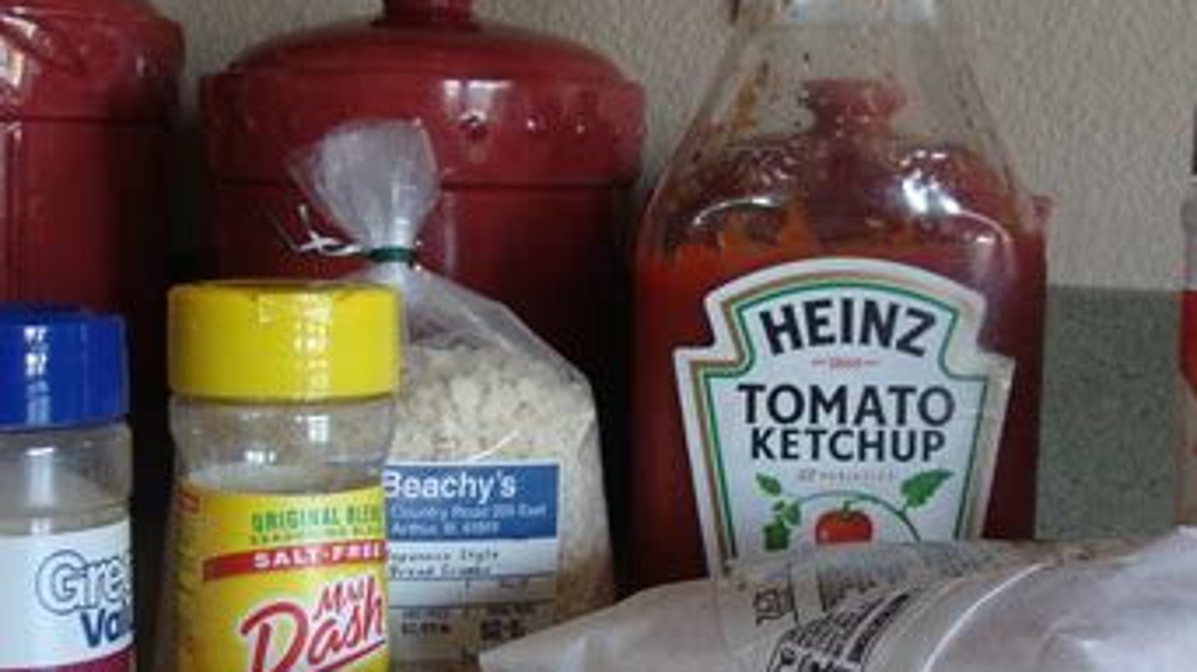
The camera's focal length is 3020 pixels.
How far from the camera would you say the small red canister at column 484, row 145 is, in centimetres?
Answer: 76.8 cm
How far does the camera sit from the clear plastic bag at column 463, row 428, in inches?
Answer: 27.1 in
